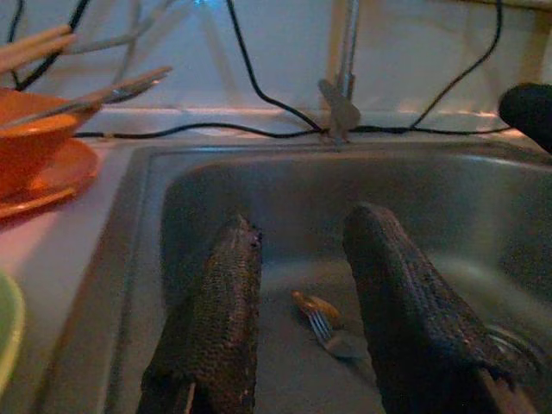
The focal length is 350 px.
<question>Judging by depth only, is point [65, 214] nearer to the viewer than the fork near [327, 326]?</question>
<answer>yes</answer>
